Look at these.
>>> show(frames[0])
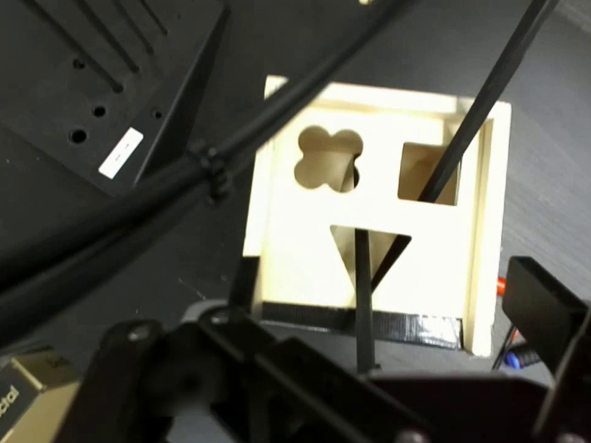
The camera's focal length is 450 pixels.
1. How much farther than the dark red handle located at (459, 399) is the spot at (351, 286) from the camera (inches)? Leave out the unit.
6.4
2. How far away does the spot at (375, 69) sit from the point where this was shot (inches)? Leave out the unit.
15.5
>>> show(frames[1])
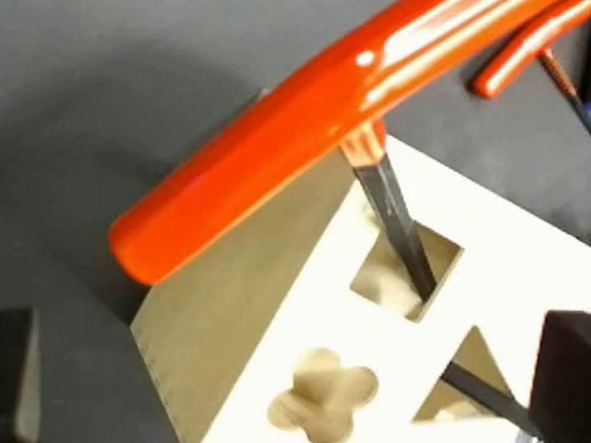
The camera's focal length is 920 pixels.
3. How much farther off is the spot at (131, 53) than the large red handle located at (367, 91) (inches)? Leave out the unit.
8.7
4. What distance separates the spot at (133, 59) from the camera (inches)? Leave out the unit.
17.0
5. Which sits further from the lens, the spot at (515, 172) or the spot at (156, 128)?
spot at (515, 172)
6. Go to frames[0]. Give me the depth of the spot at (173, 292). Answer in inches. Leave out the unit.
15.2
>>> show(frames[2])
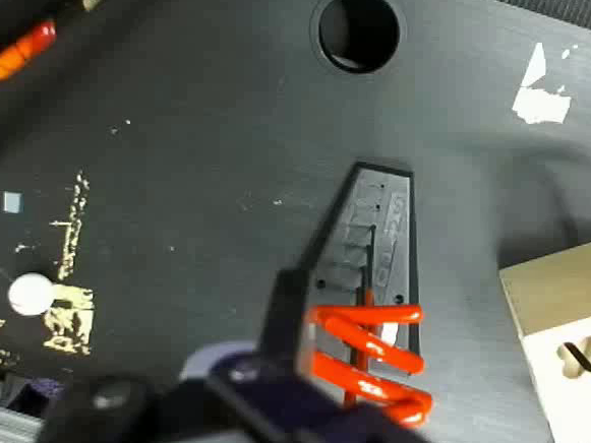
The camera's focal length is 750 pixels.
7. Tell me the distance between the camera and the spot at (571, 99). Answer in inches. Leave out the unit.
26.1
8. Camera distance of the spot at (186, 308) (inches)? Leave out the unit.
30.7
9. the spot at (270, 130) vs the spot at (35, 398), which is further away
spot at (35, 398)
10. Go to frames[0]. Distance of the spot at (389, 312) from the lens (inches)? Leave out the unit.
9.8
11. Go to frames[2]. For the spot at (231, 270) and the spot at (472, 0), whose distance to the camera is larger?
spot at (231, 270)
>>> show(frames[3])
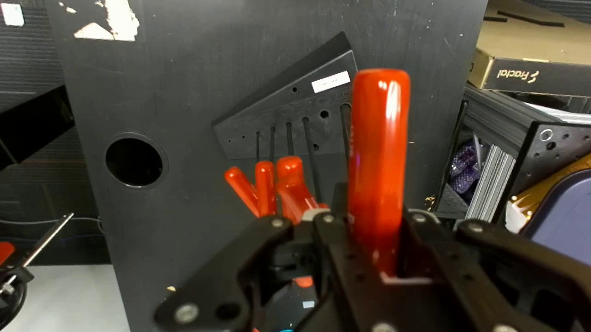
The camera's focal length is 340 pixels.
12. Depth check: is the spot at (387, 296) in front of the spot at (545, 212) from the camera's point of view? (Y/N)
Y.
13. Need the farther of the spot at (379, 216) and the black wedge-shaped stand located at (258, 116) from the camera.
black wedge-shaped stand located at (258, 116)
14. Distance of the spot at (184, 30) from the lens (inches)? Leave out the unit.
15.1
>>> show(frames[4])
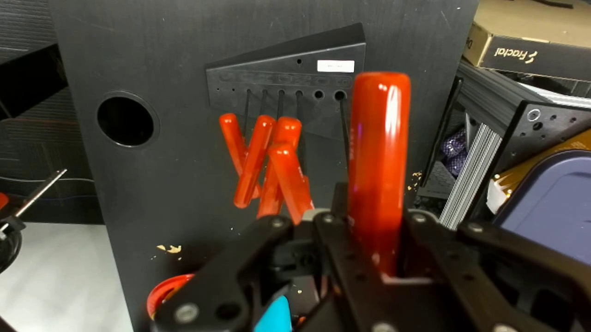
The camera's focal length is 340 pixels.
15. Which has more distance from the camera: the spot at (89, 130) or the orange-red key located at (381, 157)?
spot at (89, 130)
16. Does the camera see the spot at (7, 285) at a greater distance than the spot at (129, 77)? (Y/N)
Y.
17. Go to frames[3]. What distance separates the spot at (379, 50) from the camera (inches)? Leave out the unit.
16.2
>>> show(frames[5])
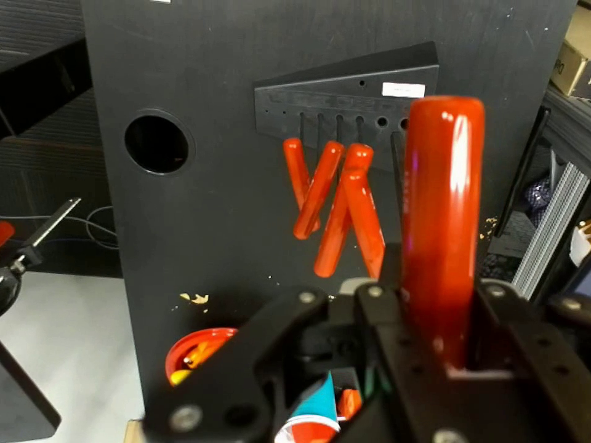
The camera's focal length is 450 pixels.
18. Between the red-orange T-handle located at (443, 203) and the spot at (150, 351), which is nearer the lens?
red-orange T-handle located at (443, 203)
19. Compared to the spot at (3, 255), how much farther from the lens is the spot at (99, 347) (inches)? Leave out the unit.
30.8
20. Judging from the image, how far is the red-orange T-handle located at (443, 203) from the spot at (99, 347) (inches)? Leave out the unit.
53.2
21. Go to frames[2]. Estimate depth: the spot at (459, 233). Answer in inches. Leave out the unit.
28.3
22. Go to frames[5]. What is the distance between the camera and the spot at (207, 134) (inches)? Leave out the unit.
21.0
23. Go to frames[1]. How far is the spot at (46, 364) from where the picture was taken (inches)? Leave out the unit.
17.9
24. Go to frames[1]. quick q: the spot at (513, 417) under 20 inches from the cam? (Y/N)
Y.
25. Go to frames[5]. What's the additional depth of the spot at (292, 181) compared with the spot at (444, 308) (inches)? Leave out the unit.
8.5
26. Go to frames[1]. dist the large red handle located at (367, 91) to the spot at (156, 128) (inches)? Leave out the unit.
9.8
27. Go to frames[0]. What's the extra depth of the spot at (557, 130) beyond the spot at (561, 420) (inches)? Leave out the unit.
12.4
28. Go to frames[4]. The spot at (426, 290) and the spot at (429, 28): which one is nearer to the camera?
spot at (426, 290)
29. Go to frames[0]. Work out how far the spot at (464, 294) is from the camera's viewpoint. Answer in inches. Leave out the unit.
9.7
